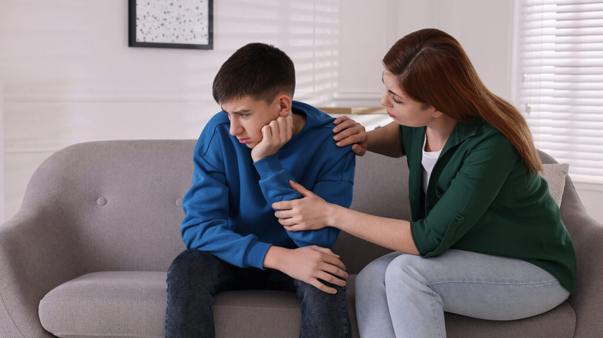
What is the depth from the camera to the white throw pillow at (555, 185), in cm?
178.4
